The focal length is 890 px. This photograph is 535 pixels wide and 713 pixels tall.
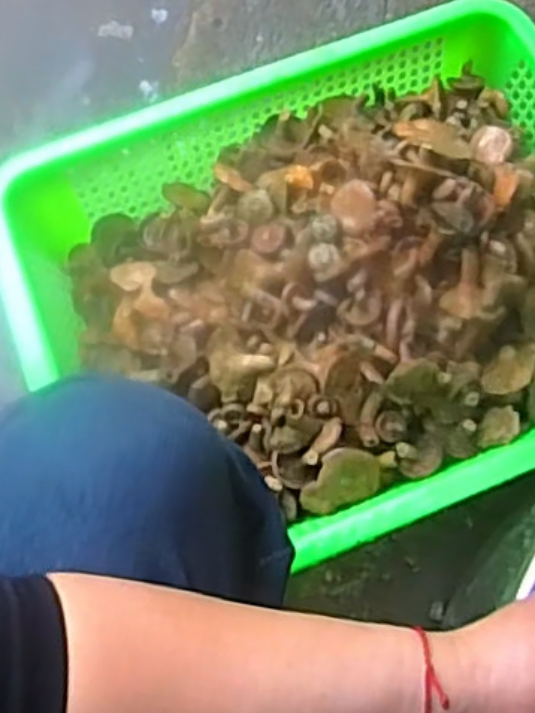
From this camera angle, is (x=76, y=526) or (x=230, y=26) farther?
(x=230, y=26)

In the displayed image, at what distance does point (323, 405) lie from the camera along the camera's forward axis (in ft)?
2.33

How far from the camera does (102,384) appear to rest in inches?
17.23

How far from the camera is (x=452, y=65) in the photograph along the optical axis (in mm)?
803

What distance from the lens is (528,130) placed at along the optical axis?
78.3cm

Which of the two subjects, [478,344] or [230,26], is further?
[230,26]

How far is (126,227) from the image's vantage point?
792 mm

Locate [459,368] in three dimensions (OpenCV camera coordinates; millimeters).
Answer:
(150, 9, 694)

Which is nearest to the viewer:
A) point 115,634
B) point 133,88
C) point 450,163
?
point 115,634

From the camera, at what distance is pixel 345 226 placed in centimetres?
69.6

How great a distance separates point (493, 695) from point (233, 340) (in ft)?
1.35

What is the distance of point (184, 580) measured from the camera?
0.41 m

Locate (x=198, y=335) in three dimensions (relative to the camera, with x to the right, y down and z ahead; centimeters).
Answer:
(-5.7, -1.8, 74.7)

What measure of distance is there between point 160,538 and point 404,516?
272 mm

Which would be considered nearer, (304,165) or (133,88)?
(304,165)

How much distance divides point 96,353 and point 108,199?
14.1 centimetres

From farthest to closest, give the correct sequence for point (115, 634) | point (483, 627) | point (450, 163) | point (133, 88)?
point (133, 88) > point (450, 163) > point (483, 627) > point (115, 634)

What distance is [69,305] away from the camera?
30.11 inches

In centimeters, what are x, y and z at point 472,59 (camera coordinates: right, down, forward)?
(19.1, -27.6, 79.9)

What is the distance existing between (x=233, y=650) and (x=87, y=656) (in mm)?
55

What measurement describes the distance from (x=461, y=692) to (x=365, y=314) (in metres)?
0.36

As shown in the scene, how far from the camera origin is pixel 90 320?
78.0cm

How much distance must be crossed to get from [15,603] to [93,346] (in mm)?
439
